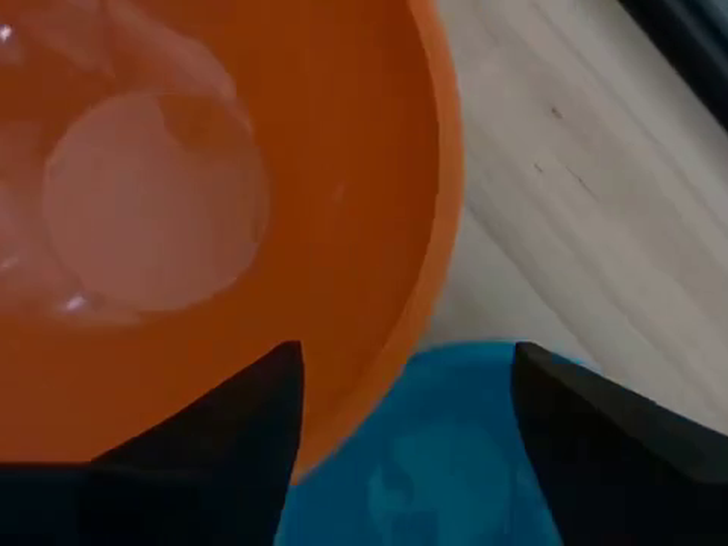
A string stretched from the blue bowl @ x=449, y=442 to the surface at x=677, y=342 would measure 12.9cm.
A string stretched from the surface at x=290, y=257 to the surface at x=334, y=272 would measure 3.0cm.
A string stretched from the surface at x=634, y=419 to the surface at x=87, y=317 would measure 20.5cm.
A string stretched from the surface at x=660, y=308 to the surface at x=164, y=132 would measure 25.4cm.
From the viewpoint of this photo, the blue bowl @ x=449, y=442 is 22.8cm away.
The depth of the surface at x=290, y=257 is 19.9cm.
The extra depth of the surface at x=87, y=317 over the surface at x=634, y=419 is 13.5cm.
